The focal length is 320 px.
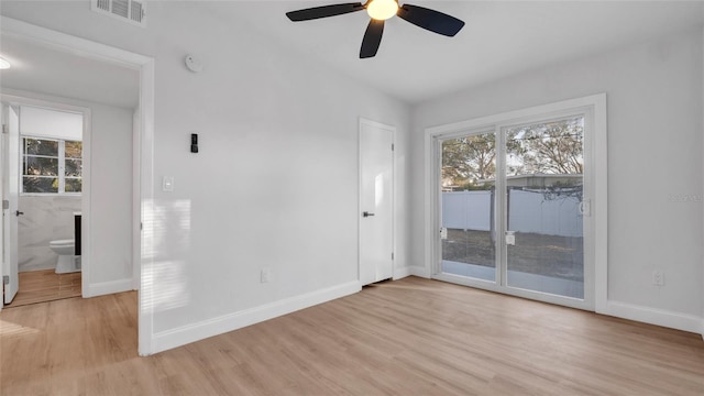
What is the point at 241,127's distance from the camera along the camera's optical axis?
110 inches

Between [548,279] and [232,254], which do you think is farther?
[548,279]

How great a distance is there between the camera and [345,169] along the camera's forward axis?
375 centimetres

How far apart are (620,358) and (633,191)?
5.10 ft

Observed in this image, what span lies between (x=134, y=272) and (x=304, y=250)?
2.34 metres

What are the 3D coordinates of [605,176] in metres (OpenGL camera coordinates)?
(2.45, 0.21, -3.06)

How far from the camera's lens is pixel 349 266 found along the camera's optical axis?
3.77 m

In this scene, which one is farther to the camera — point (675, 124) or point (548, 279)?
point (548, 279)

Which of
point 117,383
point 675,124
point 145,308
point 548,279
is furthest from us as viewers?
point 548,279

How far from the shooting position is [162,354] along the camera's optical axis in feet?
7.49

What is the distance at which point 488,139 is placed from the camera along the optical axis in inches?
158

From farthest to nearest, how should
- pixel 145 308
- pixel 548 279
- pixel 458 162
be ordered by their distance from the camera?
pixel 458 162, pixel 548 279, pixel 145 308

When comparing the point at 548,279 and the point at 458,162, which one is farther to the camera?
the point at 458,162

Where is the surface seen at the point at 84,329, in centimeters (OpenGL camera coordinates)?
(-230, -113, -272)

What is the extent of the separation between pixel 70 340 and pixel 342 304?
231 cm

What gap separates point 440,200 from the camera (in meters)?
4.50

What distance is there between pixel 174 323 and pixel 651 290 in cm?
407

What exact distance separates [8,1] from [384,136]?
11.4ft

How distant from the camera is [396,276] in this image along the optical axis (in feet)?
14.6

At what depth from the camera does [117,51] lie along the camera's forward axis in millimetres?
2182

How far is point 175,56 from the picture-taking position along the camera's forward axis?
2.44 meters

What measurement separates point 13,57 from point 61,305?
2.42 m

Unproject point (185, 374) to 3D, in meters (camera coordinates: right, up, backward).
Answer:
(-1.06, -1.13, -2.02)
